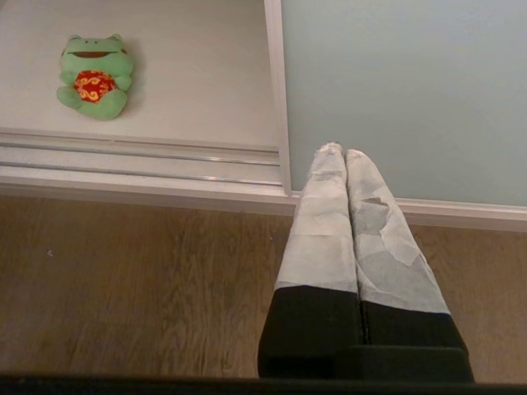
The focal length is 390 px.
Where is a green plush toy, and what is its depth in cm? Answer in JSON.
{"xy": [95, 63], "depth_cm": 70.8}
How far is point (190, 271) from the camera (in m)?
0.692
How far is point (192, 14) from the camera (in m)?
0.869
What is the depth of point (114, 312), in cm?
65.6
